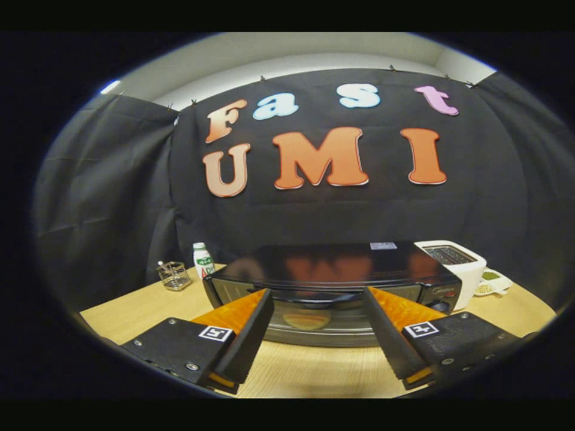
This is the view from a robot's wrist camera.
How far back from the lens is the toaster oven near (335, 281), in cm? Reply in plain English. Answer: Roughly 22.9 cm from the viewpoint.
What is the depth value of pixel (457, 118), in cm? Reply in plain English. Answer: It's about 57.4 cm away.
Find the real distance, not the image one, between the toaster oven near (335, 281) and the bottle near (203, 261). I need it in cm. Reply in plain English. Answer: Somewhere around 49.4 cm.
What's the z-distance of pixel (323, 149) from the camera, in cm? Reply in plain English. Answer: 82.1 cm from the camera.
